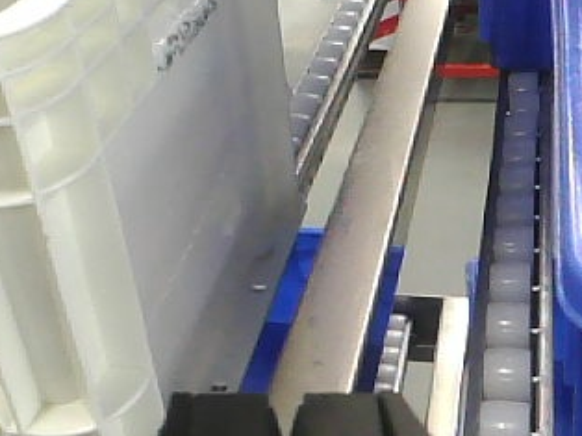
Prompt: Camera-to-point at column 399, row 80 range?
Response: around 66 cm

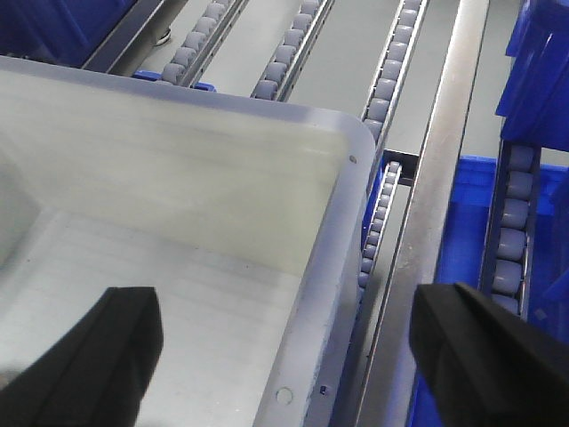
Prompt: Camera-to-point at column 181, row 289 range?
Response: around 44 cm

